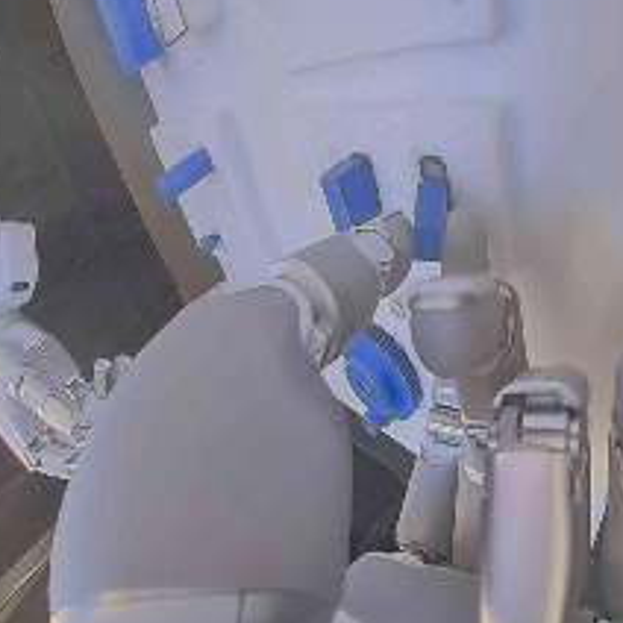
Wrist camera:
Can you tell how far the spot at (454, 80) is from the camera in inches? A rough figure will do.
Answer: 4 inches
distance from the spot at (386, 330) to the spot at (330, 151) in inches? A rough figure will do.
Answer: 3 inches
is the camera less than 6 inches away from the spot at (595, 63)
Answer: yes
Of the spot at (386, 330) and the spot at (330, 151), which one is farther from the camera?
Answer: the spot at (386, 330)
